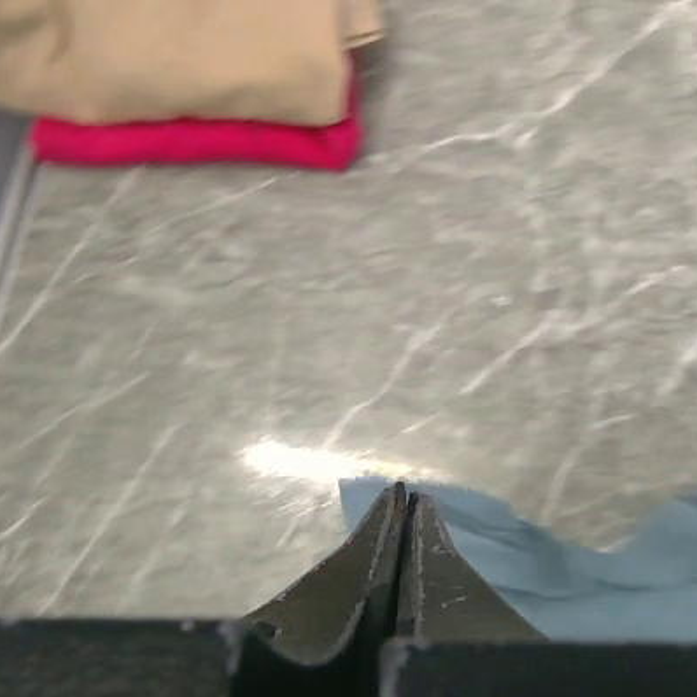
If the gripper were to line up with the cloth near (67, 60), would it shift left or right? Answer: My answer: left.
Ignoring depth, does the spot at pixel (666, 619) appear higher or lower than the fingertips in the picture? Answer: In the picture, the spot at pixel (666, 619) appears lower than the fingertips.
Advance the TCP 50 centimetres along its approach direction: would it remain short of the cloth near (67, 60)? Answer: nope
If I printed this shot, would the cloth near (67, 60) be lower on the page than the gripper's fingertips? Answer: Nope.
